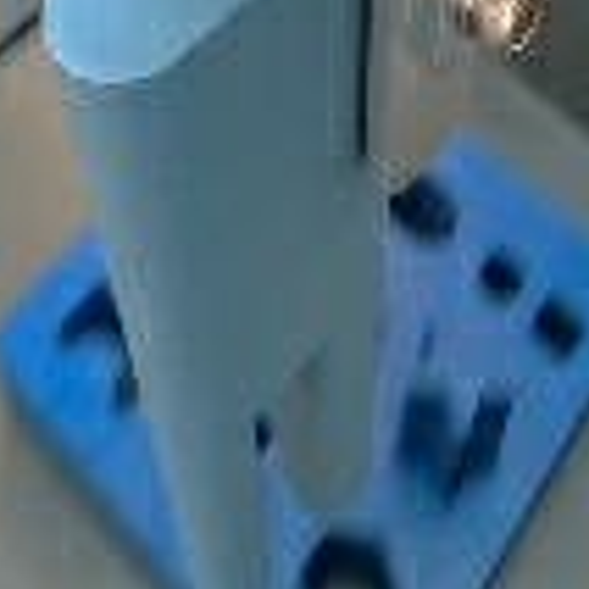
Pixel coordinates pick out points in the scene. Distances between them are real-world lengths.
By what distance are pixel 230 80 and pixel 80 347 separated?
1.046 ft

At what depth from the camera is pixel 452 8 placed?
11.7cm

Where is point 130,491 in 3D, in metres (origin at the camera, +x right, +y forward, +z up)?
(-0.071, 0.382, -0.064)

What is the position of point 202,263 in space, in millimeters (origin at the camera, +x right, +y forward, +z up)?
(-14, 134, 4)

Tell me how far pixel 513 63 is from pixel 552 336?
0.532 ft

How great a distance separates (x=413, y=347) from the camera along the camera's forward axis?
1.343 ft

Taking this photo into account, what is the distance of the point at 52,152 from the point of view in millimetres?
521

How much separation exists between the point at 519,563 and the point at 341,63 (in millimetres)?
329

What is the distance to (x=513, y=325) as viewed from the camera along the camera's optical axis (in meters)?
0.414

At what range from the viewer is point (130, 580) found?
41.8cm

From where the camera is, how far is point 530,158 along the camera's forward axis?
514mm

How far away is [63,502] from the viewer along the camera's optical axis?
0.434 metres

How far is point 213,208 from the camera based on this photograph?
0.420ft

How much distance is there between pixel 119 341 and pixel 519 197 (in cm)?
20.8

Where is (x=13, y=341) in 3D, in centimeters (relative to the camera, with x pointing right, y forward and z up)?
(-13.2, 41.2, -1.6)

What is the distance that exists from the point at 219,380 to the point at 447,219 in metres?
0.310

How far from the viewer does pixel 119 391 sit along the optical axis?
1.333ft

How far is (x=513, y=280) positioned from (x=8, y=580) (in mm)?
269
